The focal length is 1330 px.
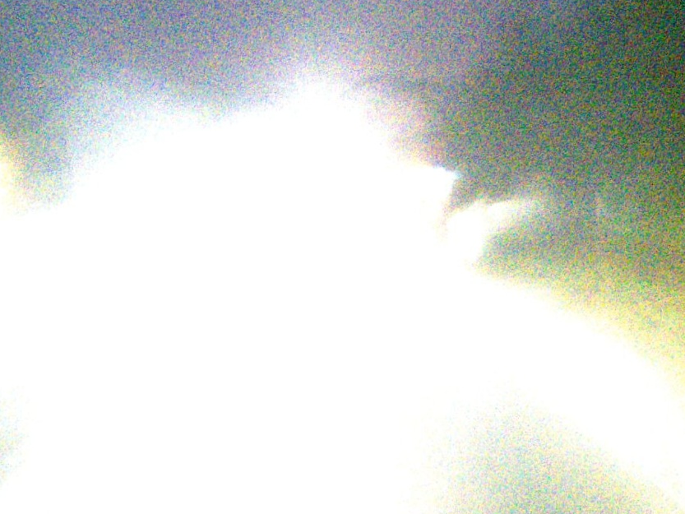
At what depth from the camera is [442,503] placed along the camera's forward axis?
669cm

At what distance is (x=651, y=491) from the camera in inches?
269

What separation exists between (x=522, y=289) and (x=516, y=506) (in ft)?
38.7

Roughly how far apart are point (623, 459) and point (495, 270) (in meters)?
14.2

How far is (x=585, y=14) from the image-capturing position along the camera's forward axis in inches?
1106

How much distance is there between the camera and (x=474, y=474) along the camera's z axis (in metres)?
7.29

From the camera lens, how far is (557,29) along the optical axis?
2917cm

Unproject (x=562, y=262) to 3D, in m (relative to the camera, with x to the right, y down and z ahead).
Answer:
(3.56, 0.09, 21.37)

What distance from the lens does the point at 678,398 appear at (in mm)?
8728

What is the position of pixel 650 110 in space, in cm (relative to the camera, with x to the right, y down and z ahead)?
(533, -241, 2272)

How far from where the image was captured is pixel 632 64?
2225 centimetres

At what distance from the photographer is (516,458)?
7.80m

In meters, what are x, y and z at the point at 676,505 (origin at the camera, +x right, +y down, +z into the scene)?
(1.67, 1.18, 6.64)

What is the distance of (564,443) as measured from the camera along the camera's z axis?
7982mm
